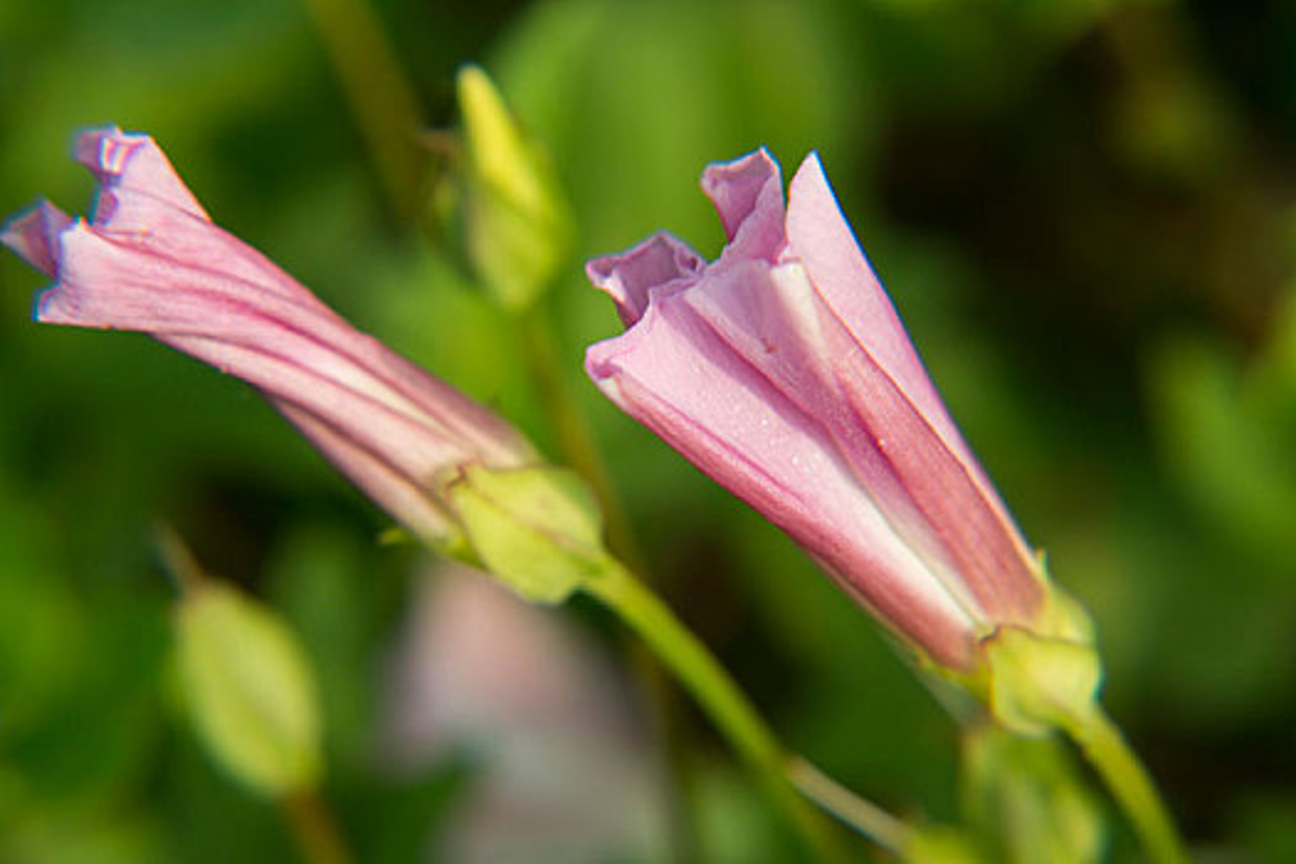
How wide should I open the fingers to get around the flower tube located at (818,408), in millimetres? 17 millimetres
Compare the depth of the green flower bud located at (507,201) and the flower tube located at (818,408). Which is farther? the green flower bud
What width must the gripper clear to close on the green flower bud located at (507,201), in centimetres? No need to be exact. 1 centimetre
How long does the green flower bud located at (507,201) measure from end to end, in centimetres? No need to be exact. 2 centimetres
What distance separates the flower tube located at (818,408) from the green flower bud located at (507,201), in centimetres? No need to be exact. 5 centimetres
